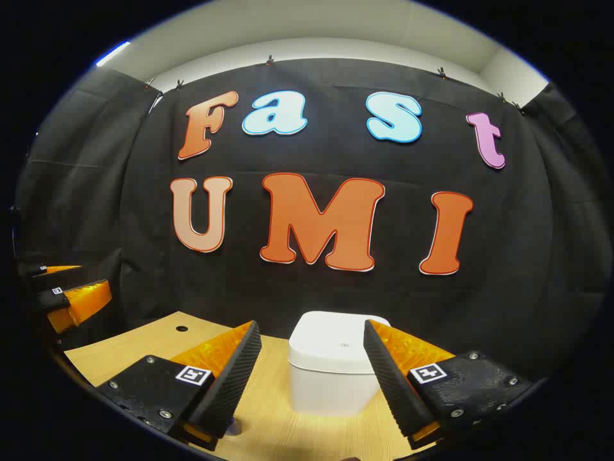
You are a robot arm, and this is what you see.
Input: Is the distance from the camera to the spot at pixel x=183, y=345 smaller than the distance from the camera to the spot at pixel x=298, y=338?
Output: Nope.
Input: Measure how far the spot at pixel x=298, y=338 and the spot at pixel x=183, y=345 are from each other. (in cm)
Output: Approximately 49.1 centimeters.
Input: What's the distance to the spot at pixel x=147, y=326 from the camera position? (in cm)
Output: Approximately 51.4 centimeters.
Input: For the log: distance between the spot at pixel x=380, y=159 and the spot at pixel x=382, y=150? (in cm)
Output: Approximately 3.5 centimeters.
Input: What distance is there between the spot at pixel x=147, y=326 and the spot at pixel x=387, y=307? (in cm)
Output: Approximately 87.9 centimeters.
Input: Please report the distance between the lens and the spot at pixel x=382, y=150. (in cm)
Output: Approximately 51.3 centimeters.
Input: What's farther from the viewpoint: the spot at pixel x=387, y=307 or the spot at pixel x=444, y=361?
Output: The spot at pixel x=387, y=307.
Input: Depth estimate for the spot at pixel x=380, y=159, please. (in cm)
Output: Approximately 51.7 centimeters.
